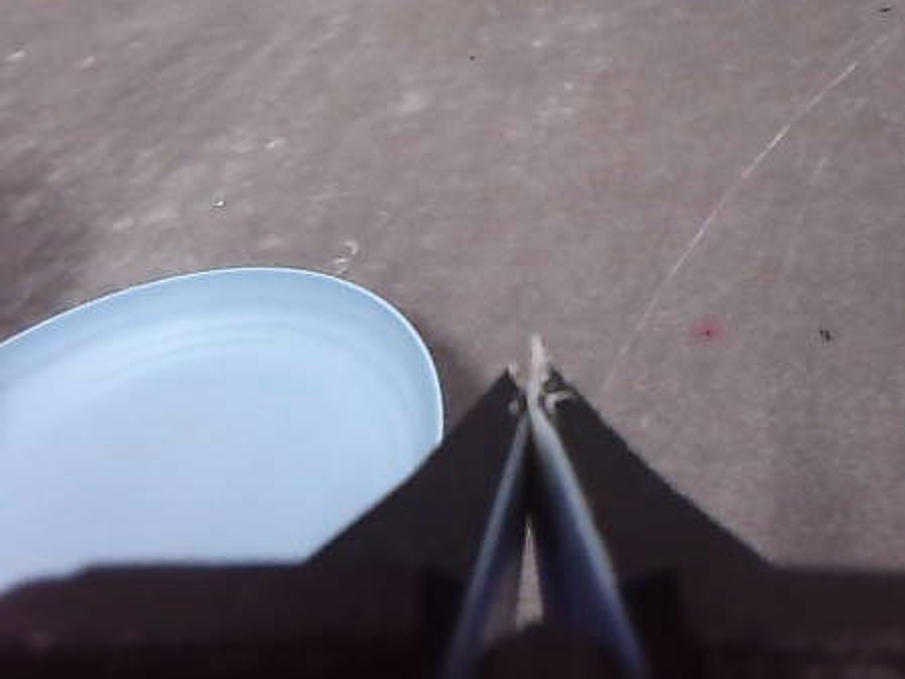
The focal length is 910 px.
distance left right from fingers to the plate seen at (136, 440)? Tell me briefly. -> That's 13.3 cm left.
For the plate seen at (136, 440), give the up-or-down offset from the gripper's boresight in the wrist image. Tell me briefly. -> A correction of 10.9 cm down.
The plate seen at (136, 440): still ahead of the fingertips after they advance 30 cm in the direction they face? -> nope
